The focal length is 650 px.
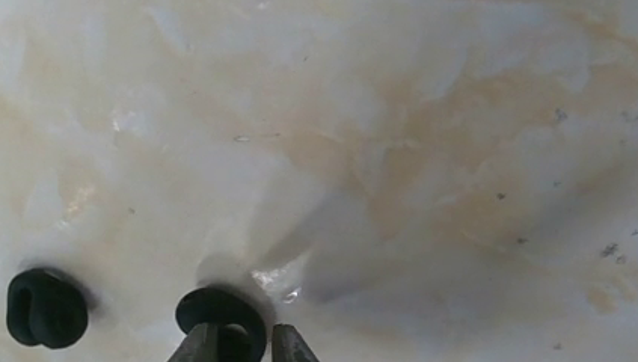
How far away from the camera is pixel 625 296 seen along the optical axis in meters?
0.127

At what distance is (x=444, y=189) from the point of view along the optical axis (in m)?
0.125

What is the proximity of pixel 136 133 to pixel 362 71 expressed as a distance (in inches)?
2.03

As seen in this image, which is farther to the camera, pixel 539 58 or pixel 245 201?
pixel 245 201

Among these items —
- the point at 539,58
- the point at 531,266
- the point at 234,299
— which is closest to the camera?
the point at 539,58

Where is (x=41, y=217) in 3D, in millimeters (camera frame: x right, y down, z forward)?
(-71, 9, 161)

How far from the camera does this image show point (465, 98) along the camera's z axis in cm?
11.5

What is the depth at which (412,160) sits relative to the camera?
0.124 meters

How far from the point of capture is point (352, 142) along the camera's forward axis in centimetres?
12.5

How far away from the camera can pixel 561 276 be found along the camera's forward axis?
0.129 meters

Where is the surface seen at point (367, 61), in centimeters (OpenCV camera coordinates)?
(0.8, -2.0, 11.6)

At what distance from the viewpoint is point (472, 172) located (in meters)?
0.122

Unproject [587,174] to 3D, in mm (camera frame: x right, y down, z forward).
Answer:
(46, -1, 116)

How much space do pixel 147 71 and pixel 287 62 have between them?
30mm

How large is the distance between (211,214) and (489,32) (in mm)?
70

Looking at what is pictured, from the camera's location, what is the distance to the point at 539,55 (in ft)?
0.353

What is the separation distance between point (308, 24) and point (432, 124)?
0.091 ft

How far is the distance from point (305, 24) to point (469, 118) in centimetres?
3.3

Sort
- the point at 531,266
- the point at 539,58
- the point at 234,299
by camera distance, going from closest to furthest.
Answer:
the point at 539,58 → the point at 531,266 → the point at 234,299

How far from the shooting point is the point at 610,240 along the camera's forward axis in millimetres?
122

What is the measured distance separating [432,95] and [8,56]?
0.088 metres

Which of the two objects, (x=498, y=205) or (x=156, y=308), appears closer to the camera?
(x=498, y=205)

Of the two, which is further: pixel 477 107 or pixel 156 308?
pixel 156 308
